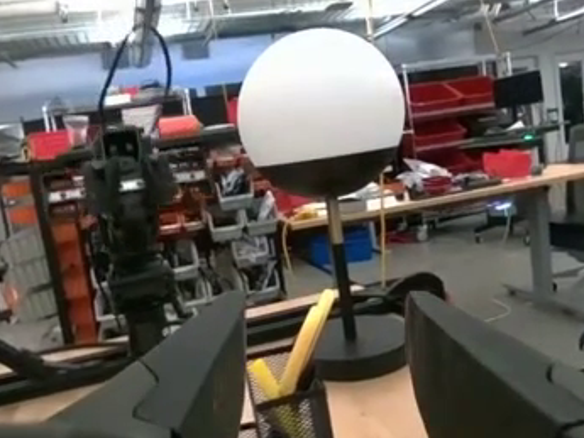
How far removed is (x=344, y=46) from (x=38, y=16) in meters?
4.516

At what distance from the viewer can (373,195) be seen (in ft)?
8.720

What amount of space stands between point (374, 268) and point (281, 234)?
1.507 meters

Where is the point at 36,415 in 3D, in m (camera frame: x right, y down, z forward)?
(-0.307, 0.236, 0.640)

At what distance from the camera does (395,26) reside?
515.9 centimetres

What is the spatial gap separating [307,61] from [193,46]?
4504 millimetres

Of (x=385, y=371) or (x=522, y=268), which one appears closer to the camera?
(x=385, y=371)

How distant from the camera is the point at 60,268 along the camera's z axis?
254.5 cm

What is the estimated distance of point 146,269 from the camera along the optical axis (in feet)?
2.367

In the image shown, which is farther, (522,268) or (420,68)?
(420,68)

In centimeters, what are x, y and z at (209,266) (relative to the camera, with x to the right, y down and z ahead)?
(-37.0, 21.0, 241.5)

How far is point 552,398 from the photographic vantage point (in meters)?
0.064

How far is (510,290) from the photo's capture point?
3515mm

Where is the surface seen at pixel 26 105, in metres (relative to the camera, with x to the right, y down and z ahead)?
(-2.450, -1.044, 4.918)

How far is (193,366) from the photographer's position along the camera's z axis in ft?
0.234

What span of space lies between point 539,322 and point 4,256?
2.830m

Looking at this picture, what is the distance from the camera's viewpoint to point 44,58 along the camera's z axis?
492.5 cm

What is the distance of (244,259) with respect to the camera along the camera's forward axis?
236.7 cm

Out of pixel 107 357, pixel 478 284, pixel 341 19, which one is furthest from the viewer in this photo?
pixel 341 19

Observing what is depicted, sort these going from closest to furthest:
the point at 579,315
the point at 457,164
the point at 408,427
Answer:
1. the point at 408,427
2. the point at 579,315
3. the point at 457,164

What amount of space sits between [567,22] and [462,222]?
85.72 inches

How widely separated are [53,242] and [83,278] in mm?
219

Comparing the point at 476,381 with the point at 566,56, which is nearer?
the point at 476,381
